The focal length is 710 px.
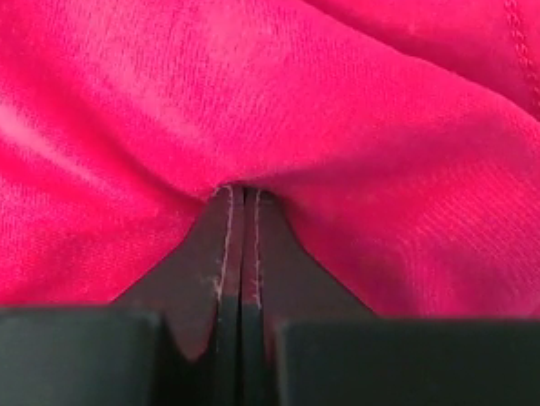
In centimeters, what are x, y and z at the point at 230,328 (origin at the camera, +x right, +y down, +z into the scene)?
(-0.4, 1.4, 8.2)

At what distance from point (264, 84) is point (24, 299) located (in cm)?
6.0

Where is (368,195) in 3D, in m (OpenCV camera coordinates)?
(0.017, -0.001, 0.124)

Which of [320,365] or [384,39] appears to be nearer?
[320,365]

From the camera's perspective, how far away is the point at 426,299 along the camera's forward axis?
0.125 meters

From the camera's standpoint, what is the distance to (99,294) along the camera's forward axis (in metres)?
0.136

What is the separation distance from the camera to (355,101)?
116 mm

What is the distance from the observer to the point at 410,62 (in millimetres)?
115

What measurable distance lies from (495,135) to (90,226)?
7.3 centimetres

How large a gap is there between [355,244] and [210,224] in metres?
0.026

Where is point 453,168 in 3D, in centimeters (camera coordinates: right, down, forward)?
(3.1, -0.6, 11.9)

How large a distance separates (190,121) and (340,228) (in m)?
0.033

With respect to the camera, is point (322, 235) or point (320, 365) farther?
point (322, 235)

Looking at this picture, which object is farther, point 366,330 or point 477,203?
point 477,203

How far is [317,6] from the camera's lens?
0.405 feet

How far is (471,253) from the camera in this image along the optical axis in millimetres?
121

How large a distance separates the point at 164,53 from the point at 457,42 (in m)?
0.050

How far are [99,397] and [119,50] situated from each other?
0.095 m

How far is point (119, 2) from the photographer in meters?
0.119

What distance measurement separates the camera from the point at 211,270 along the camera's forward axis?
3.93 inches

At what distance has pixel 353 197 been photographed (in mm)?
125
